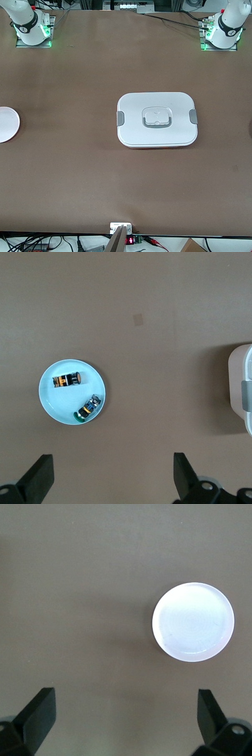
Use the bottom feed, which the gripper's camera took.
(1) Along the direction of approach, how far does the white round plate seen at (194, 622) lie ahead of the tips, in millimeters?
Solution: Approx. 399 millimeters.
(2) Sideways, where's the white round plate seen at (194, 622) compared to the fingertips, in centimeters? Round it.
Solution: Approximately 13 centimeters right.
